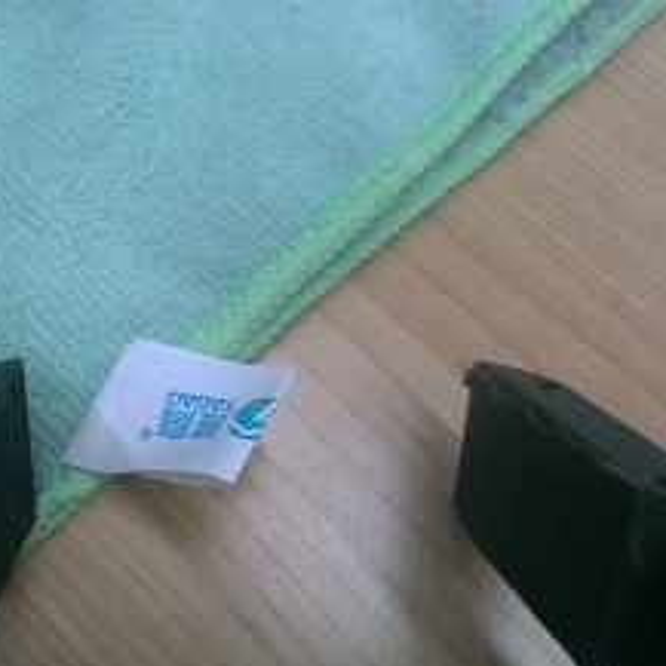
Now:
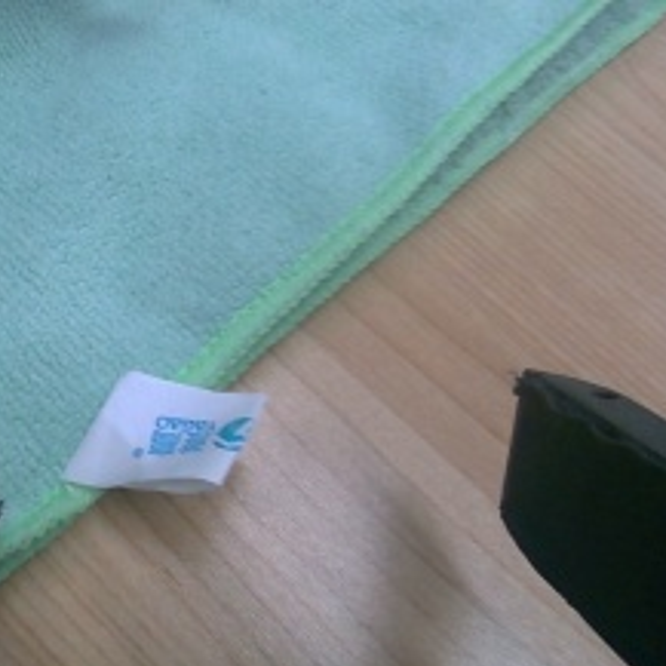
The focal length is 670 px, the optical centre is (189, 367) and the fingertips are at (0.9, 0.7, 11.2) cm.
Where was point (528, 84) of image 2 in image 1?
[607, 3]
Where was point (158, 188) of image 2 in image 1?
[173, 121]
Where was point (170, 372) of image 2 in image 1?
[185, 337]
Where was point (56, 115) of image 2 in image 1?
[63, 32]
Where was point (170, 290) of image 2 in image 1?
[186, 239]
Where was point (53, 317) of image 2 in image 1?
[54, 266]
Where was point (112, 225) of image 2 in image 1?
[121, 161]
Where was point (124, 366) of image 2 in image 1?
[133, 329]
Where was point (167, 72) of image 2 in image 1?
out of view
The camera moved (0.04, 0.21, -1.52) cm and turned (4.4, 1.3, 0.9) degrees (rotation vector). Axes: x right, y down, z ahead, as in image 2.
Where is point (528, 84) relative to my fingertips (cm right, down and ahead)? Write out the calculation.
Same point in image 1: (607, 3)
Lens distortion: small
Without the rotation = (607, 3) rotated by (-4.4, -1.3, -0.9) degrees = (566, 65)
Disparity in x = 566 - 528 = 38 px
Pixels from centre = 566 - 189 = 377 px
Depth = (focal length * move right - pixels from centre * move ahead) / disparity = (670 * 0.04 - 377 * (-1.52)) / 38 = (26.8 - (-573.04)) / 38 = 599.84 / 38 = 15.8 cm
Right of the camera ≈ 8.1 cm
Down from the camera ≈ -6.8 cm
Offset = (right, down, depth) - fingertips = (8.1, -6.8, 15.8) - (0.9, 0.7, 11.2) = (7.2, -7.5, 4.6) cm
Would the fingertips close on that exact spot? no
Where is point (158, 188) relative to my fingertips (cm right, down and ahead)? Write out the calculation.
Same point in image 1: (173, 121)
Lens distortion: small
Without the rotation = (173, 121) rotated by (-4.4, -1.3, -0.9) degrees = (155, 178)
Disparity in y = 178 - 188 = -10 px
Pixels from centre = 178 - 367 = -189 px
Depth = (focal length * move down - pixels from centre * move ahead) / disparity = (670 * 0.21 - (-189) * (-1.52)) / (-10) = (140.7 - 287.28) / (-10) = -146.58 / (-10) = 14.7 cm
Right of the camera = (x - centre x) * depth / focal length = (158 - 189) * 14.7 / 670 = -0.7 cm
Down from the camera = (y - centre y) * depth / focal length = (188 - 367) * 14.7 / 670 = -3.9 cm
Offset = (right, down, depth) - fingertips = (-0.7, -3.9, 14.7) - (0.9, 0.7, 11.2) = (-1.6, -4.6, 3.5) cm
Would the fingertips close on that exact spot? no
